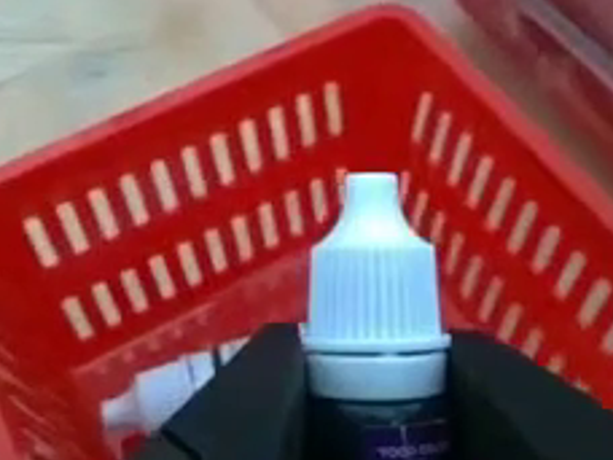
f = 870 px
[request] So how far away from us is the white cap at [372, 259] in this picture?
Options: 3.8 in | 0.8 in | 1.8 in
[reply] 3.8 in
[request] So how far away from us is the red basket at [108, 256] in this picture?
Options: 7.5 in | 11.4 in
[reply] 7.5 in
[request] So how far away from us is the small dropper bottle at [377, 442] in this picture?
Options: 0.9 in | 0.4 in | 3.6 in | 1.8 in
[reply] 3.6 in
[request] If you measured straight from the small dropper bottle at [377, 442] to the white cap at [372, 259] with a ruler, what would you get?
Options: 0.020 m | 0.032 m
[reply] 0.020 m
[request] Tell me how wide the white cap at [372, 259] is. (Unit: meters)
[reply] 0.014 m
